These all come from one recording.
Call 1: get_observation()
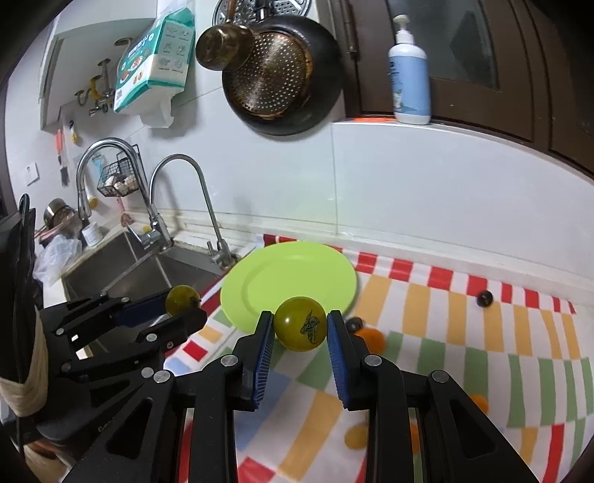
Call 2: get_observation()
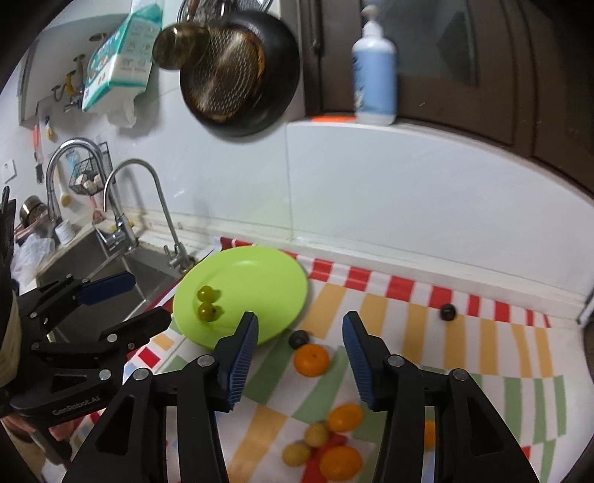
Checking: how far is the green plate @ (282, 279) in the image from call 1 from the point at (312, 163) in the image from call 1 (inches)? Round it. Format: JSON {"result_in": 8}
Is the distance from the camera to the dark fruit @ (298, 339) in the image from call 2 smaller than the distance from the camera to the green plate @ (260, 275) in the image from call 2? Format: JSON {"result": true}
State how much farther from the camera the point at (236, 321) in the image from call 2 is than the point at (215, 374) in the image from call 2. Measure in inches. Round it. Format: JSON {"result_in": 10}
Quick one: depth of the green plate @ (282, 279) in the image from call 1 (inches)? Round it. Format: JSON {"result_in": 15}
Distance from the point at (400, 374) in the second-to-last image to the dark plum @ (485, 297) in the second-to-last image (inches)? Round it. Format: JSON {"result_in": 13}
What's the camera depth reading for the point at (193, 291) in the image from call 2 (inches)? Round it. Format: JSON {"result_in": 14}
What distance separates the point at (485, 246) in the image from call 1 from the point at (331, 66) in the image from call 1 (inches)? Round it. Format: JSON {"result_in": 15}
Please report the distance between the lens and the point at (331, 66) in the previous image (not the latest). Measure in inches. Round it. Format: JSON {"result_in": 9}
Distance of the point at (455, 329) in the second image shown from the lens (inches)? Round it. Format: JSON {"result_in": 11}
